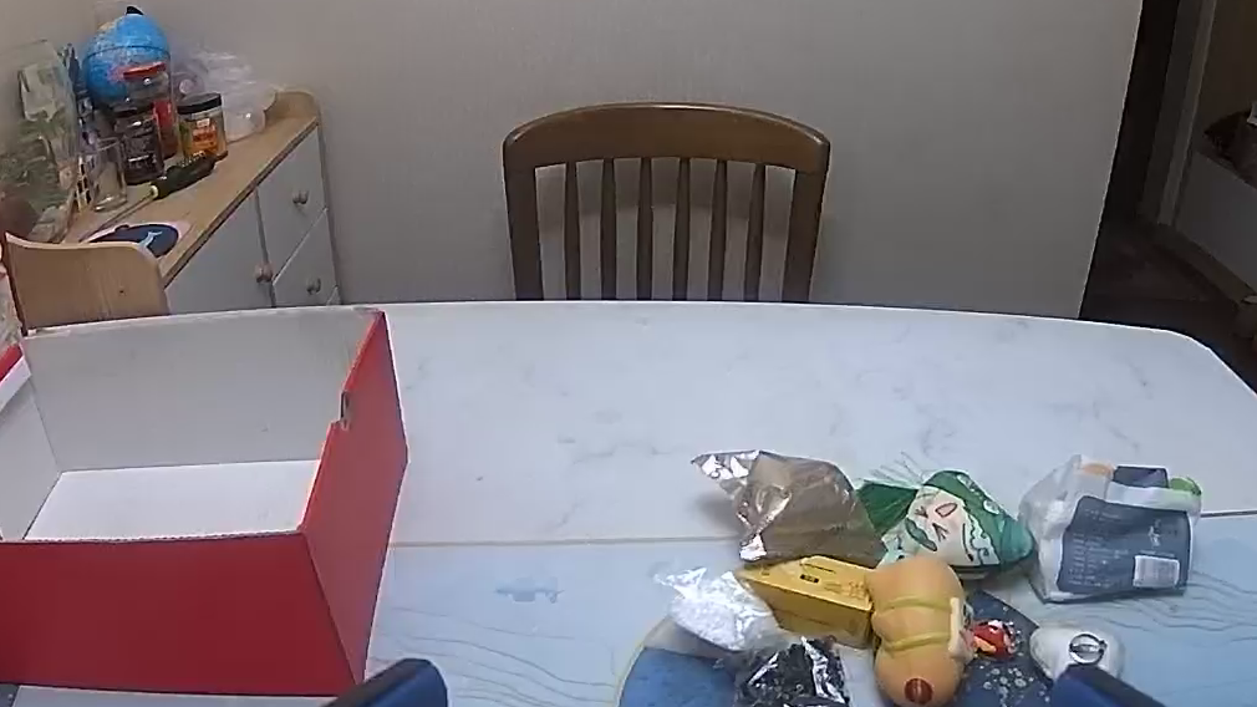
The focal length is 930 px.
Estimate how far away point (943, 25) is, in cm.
129.5
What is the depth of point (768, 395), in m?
0.68
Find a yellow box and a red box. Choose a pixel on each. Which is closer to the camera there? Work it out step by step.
Yellow box: pixel (819, 595), depth ≈ 46.7 cm
Red box: pixel (162, 505), depth ≈ 51.8 cm
Compare the depths: 46.7 < 51.8
Closer: yellow box
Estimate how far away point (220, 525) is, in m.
0.51
